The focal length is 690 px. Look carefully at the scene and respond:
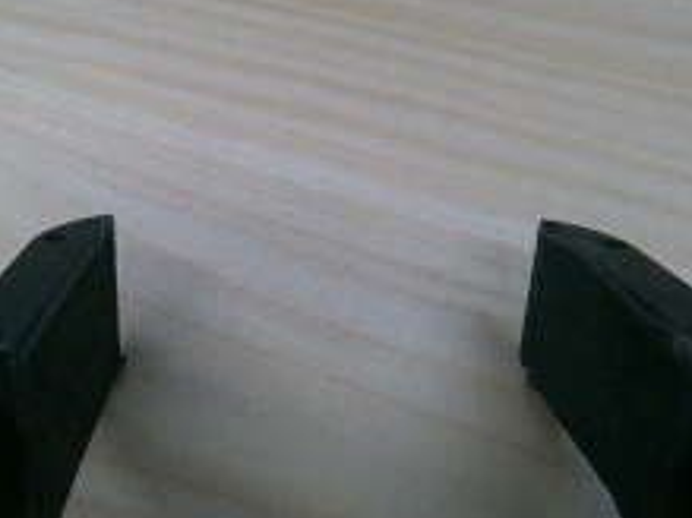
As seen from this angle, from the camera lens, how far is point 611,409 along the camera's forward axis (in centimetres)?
7.8

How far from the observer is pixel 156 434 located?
9.9 cm

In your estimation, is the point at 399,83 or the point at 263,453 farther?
the point at 399,83

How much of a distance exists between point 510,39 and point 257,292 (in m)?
0.077

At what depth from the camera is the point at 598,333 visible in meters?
0.080

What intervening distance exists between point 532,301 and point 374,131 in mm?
46

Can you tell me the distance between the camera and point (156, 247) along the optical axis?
0.113m

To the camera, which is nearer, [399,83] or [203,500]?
[203,500]

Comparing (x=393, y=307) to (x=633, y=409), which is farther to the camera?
(x=393, y=307)

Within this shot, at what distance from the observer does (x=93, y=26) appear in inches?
5.29

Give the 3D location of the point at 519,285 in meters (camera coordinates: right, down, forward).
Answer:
(0.028, 0.004, 0.118)

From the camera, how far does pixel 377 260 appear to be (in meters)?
0.117

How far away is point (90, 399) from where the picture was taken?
0.254 feet

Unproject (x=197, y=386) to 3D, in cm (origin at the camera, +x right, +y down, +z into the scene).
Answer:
(-2.3, 1.9, 10.3)

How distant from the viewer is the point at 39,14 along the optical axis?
0.134 m

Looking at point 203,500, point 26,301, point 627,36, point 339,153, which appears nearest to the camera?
point 26,301

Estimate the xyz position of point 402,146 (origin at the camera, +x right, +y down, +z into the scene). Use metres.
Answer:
(0.010, -0.021, 0.128)

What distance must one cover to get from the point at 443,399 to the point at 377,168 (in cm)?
4.2

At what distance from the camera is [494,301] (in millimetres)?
116

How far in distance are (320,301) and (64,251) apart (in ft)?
0.154

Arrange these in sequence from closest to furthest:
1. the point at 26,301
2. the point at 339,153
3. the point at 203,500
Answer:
the point at 26,301 → the point at 203,500 → the point at 339,153

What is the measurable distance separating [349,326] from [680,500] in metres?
0.052

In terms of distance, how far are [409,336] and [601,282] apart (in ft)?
0.124
